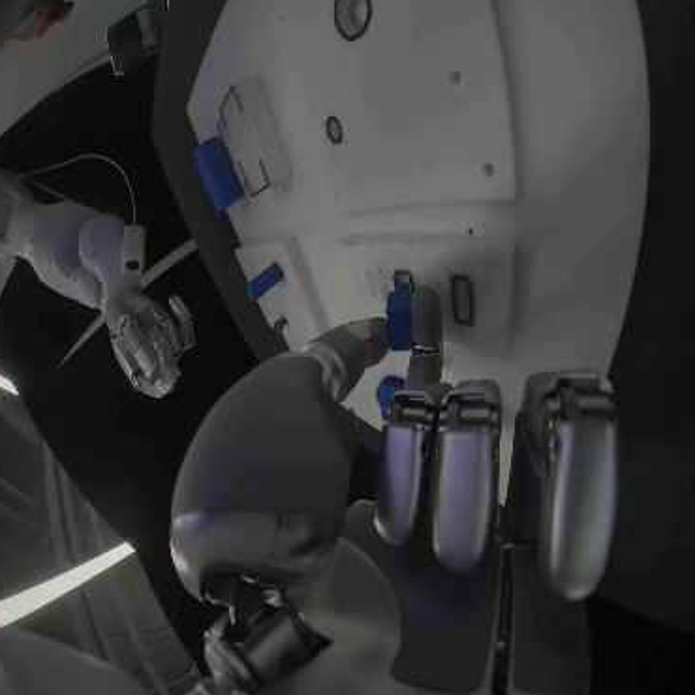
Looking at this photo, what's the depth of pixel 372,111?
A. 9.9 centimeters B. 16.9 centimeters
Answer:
A.
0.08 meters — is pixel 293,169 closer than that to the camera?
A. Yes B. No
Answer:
B.
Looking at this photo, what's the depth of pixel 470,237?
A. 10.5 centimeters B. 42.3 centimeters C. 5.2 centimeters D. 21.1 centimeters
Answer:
A.
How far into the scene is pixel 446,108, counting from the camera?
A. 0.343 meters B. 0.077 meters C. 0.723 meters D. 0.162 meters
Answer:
B.
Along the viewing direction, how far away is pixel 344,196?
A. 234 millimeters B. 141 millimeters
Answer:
B.
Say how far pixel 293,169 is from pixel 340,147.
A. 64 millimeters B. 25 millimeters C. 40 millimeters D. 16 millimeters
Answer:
A.
